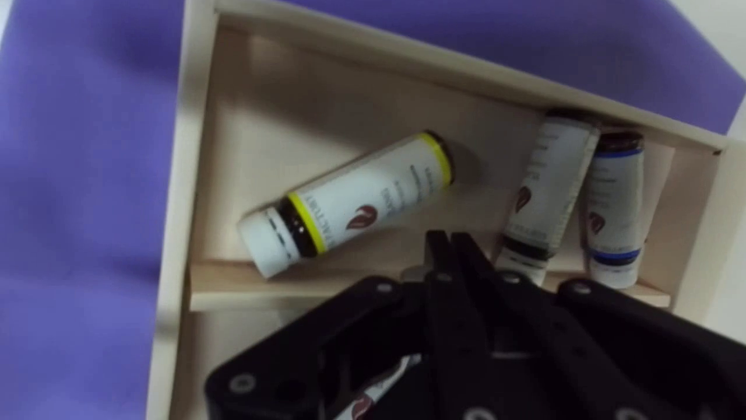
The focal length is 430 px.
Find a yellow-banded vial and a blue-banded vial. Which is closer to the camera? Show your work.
Yellow-banded vial: pixel (370, 195), depth: about 15.0 cm
Blue-banded vial: pixel (615, 205), depth: about 20.6 cm
Compare the depths: 15.0 < 20.6
Closer to the camera: yellow-banded vial
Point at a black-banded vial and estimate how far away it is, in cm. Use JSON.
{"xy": [544, 187], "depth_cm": 18.7}
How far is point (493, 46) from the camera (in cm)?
17.6
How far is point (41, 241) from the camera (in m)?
0.13
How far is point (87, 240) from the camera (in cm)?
13.3
